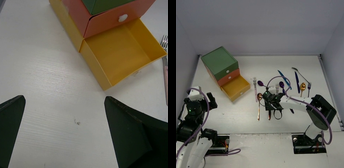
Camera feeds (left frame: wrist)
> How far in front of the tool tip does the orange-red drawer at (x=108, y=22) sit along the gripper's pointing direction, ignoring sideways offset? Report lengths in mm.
about 217 mm
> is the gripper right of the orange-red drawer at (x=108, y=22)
no
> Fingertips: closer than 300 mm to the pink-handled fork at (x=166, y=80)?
no
